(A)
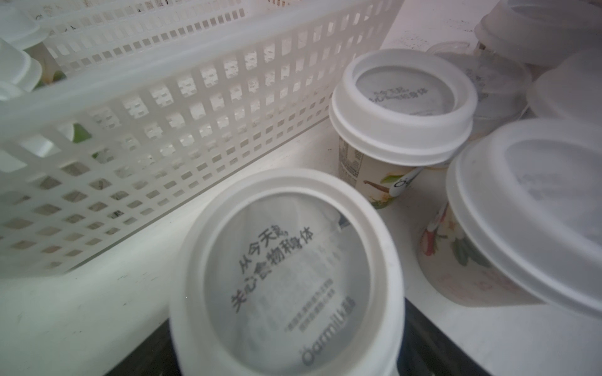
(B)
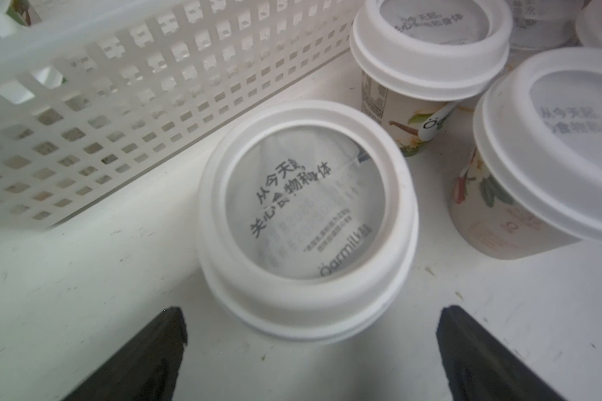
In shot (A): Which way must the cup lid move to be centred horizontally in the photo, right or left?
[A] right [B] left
B
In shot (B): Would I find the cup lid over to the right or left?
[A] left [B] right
B
